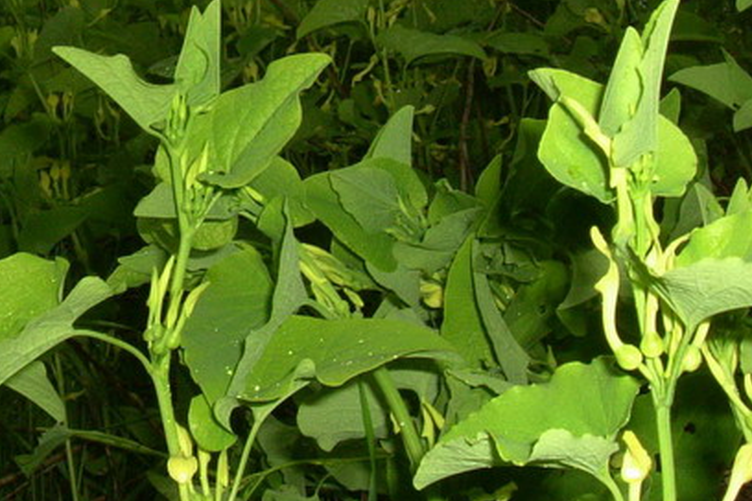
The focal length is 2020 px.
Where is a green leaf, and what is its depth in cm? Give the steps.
Pixel: (540, 426)
Endpoints: (419, 465), (636, 395)
Size in pixels = √((636 − 419)² + (465 − 395)²) = 228 px
Physical size ≈ 9.7 cm
Depth = focal length × physical size ÷ size in pixels = 2020 × 9.7 ÷ 228 = 85.9 cm
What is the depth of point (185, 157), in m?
0.988
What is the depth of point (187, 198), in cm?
98.1
